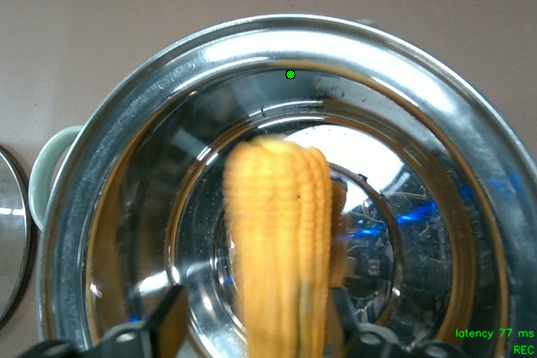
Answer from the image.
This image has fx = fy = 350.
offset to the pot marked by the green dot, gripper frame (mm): right 15, then up 109, then forward 29
